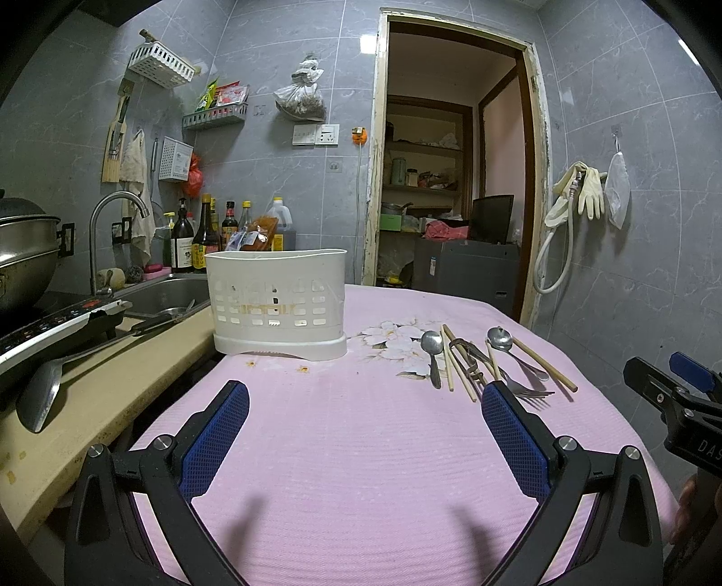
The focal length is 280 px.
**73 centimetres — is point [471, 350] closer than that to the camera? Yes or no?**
yes

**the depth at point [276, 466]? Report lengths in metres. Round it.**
0.16 metres

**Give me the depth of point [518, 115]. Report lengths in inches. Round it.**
47 inches

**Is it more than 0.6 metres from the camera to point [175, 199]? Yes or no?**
yes

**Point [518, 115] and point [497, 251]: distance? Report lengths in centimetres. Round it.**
91 centimetres

